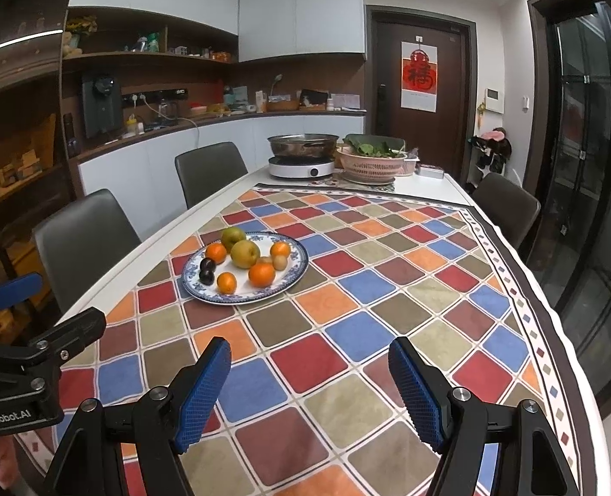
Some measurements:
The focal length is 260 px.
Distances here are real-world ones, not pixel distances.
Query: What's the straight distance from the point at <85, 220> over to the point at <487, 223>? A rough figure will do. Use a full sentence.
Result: The point at <85, 220> and the point at <487, 223> sit about 1.25 metres from each other.
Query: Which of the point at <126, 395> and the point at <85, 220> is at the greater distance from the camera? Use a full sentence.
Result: Between the point at <126, 395> and the point at <85, 220>, the one lying at greater depth is the point at <85, 220>.
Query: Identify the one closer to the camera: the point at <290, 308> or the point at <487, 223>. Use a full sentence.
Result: Of the point at <290, 308> and the point at <487, 223>, the shallower in depth is the point at <290, 308>.
